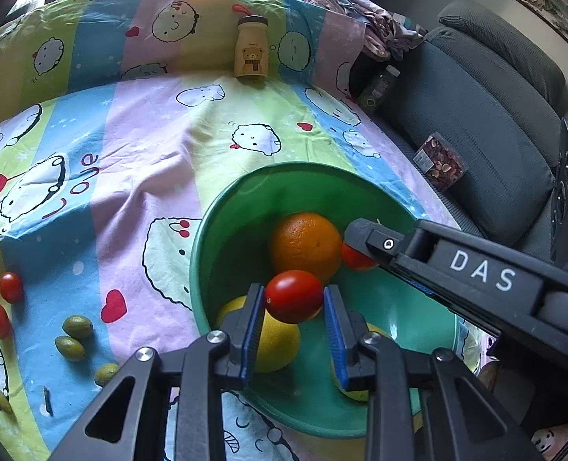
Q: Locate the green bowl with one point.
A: [212, 225]
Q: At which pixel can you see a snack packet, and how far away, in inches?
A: [441, 162], 18.4 inches
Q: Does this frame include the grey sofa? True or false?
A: True
